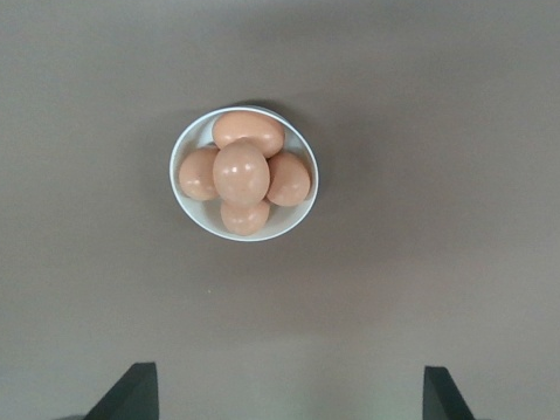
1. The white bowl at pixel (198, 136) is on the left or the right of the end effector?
Left, no doubt.
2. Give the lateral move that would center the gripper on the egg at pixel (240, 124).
Should be 52 mm to the left.
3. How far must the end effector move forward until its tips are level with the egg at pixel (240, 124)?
The egg at pixel (240, 124) is 198 mm ahead.
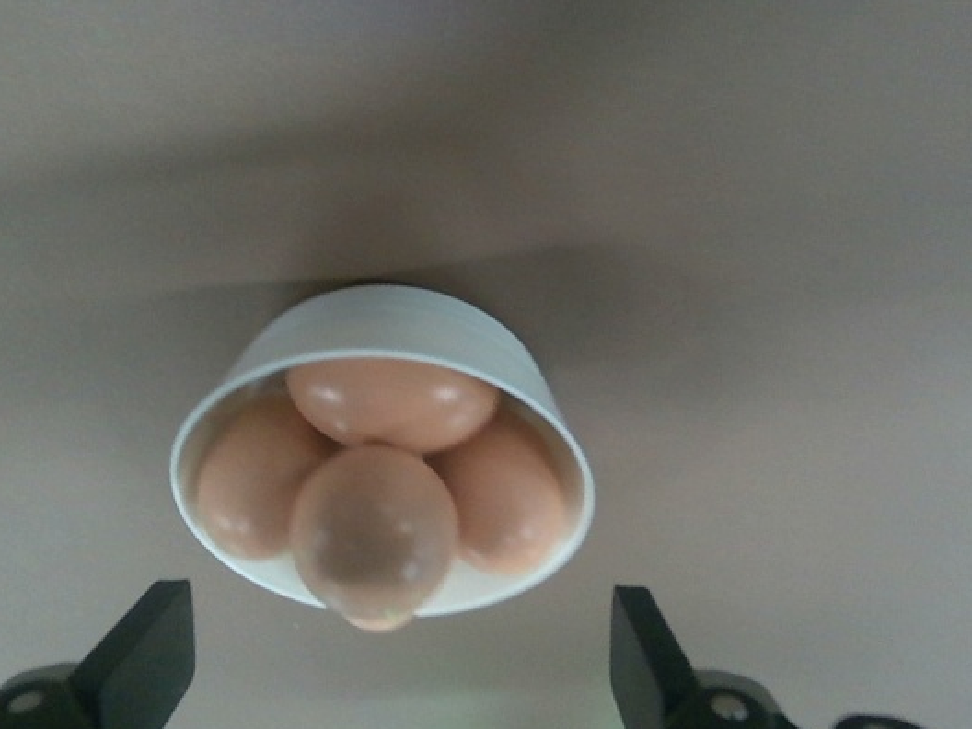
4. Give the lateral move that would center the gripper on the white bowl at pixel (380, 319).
Should be 8 mm to the left.
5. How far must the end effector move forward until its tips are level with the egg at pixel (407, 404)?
The egg at pixel (407, 404) is 24 mm ahead.
